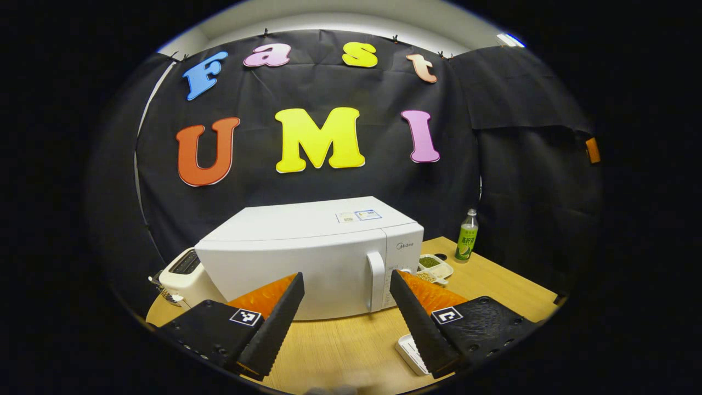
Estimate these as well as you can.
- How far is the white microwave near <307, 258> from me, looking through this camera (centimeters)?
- 23.6 cm
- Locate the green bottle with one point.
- <468, 237>
